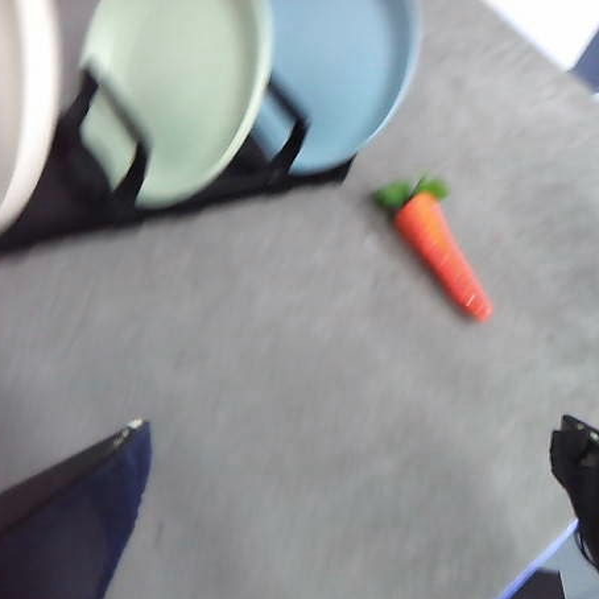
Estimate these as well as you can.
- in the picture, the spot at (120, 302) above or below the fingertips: Above
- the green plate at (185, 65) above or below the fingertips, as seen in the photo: Above
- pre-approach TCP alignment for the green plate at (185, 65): Left: 133 millimetres, then up: 92 millimetres
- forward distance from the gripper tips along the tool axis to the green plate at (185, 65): 395 millimetres
